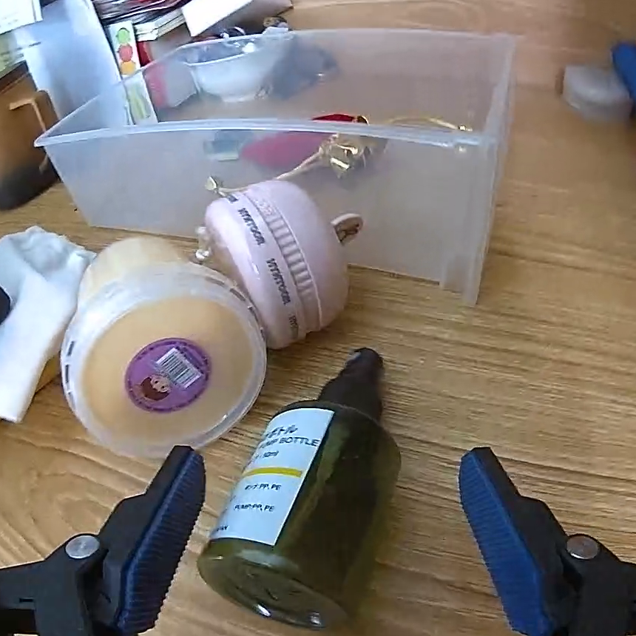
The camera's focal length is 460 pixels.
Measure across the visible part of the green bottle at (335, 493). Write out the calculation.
Actual size ≈ 4.0 cm
Edges: (254, 452), (388, 520)
Apparent size = √((388 − 254)² + (520 − 452)²) = 150 px
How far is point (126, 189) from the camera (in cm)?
22.5
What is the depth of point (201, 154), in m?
0.183
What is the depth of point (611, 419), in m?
0.146
